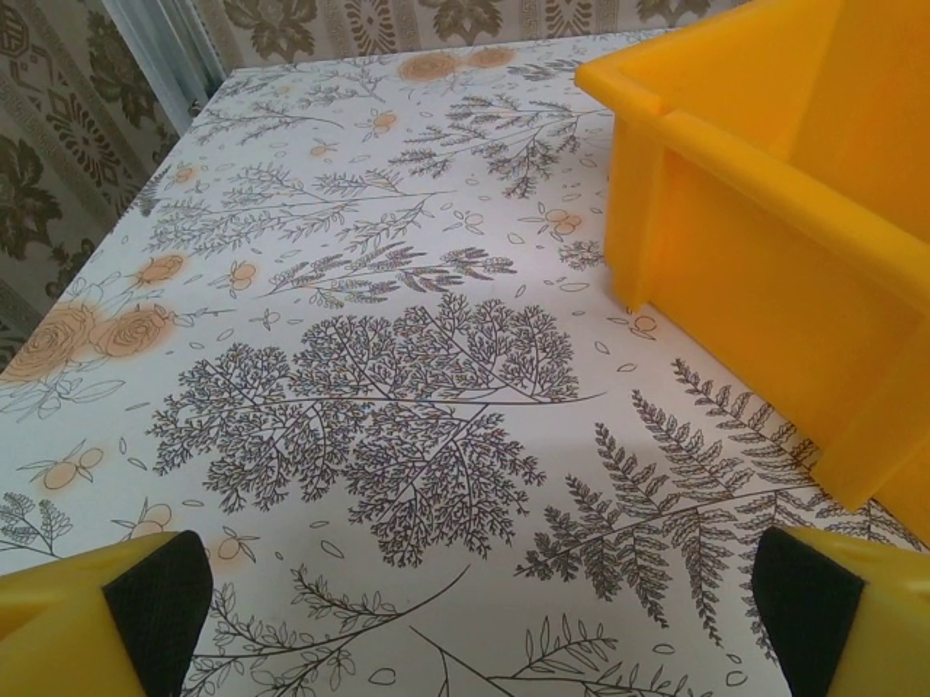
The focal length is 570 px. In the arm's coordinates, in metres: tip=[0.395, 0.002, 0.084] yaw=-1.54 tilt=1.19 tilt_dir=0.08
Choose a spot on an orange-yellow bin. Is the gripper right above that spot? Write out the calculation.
Orange-yellow bin: pixel (770, 206)
Spot straight below the gripper: (512, 659)
Offset right in the picture ≈ 0.069 m
Offset up in the picture ≈ 0.074 m
Picture right, in the arm's axes = (cos(yaw), sin(yaw)) = (cos(-1.54), sin(-1.54)) = (0.031, -1.000)
Picture up, in the arm's axes = (-sin(yaw), cos(yaw)) = (1.000, 0.031)
Move = offset right × picture right + offset up × picture up = 0.069 × (0.031, -1.000) + 0.074 × (1.000, 0.031) = (0.076, -0.067) m
New position = tip + move = (0.395, 0.002) + (0.076, -0.067) = (0.471, -0.065) m
Distance to move = √(0.076² + (-0.067)²) = 0.101 m
Lined up (within 0.02 m)? 0.101 ≥ 0.02, so no
